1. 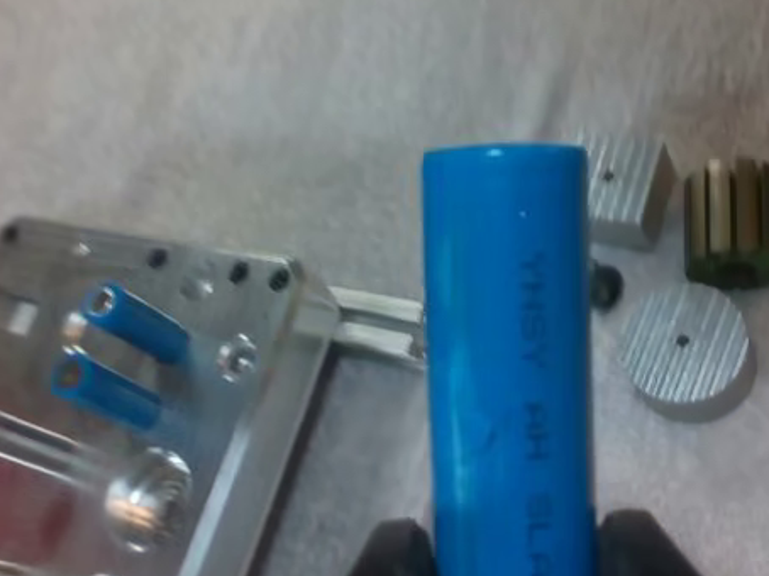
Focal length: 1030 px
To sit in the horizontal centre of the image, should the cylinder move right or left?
Left.
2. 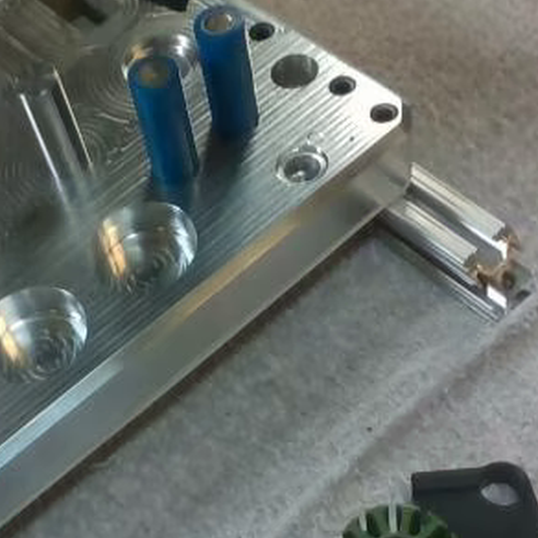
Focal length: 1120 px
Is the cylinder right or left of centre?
Left.
